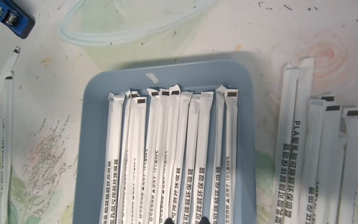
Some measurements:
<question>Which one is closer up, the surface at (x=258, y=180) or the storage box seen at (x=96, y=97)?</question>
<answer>the surface at (x=258, y=180)</answer>
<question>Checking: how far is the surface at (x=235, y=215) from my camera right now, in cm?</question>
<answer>16.9 centimetres</answer>
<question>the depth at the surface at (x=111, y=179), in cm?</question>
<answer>20.7 centimetres</answer>
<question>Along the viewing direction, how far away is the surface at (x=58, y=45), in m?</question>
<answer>0.291 metres</answer>
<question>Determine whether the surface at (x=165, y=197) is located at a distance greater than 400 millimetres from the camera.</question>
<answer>no</answer>
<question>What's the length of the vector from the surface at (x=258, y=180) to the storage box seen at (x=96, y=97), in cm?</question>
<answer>21.4 centimetres</answer>
